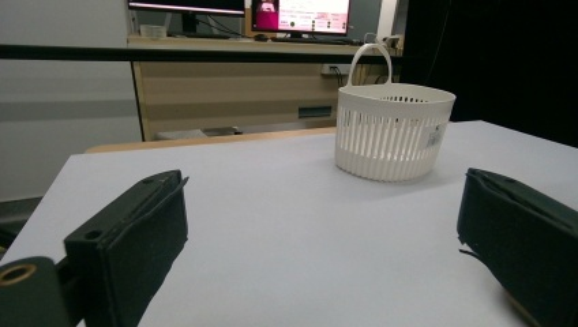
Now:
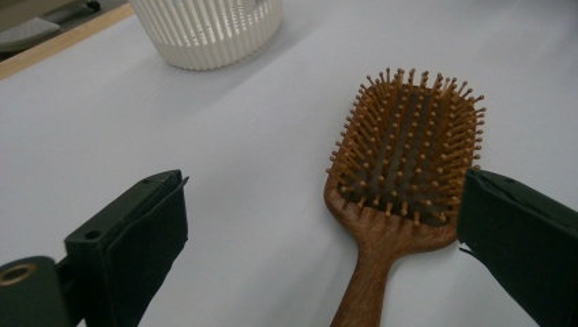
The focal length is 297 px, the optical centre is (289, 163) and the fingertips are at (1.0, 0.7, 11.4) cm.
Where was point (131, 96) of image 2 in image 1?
[307, 176]
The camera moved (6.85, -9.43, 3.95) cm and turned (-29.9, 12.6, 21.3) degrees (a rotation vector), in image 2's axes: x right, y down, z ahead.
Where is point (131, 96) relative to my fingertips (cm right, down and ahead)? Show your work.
In image 1: (307, 176)
Lens distortion: small
Without the rotation = (307, 176) rotated by (29.9, -12.6, -21.3) degrees = (211, 16)
Parallax in x = 211 − 131 = 80 px
Pixels from centre = 211 − 289 = -78 px
Depth = (focal length × move right − pixels from centre × move ahead) / parallax = (297 × 6.85 − (-78) × 3.95) / 80 = (2034.45 − (-308.1)) / 80 = 2342.55 / 80 = 29.3 cm
Right of the camera ≈ -15.8 cm
Down from the camera ≈ -6.7 cm
Offset = (right, down, depth) − fingertips = (-15.8, -6.7, 29.3) − (1.0, 0.7, 11.4) = (-16.8, -7.4, 17.9) cm
Between the fingers? no
